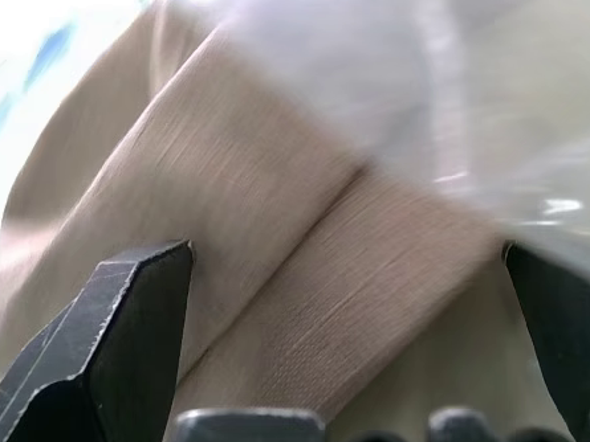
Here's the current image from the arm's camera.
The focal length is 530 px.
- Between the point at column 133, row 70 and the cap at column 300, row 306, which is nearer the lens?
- the cap at column 300, row 306
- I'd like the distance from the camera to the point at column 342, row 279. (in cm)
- around 9.4 cm
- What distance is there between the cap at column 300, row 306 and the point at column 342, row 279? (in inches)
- around 0.4 in
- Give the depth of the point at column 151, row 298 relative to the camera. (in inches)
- around 3.1 in
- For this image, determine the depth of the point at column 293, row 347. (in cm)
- around 9.6 cm
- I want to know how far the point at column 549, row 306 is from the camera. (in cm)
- around 8.2 cm
